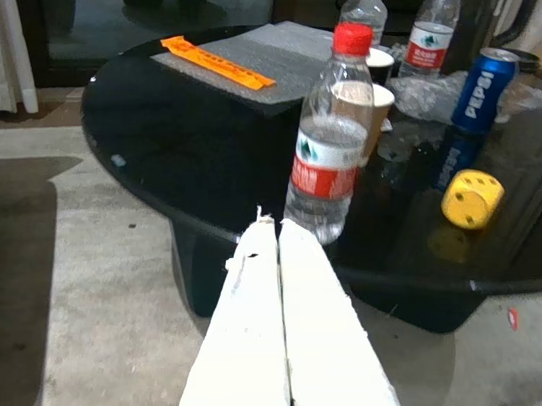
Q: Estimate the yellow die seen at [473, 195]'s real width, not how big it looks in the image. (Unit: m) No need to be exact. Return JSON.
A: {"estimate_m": 0.06}
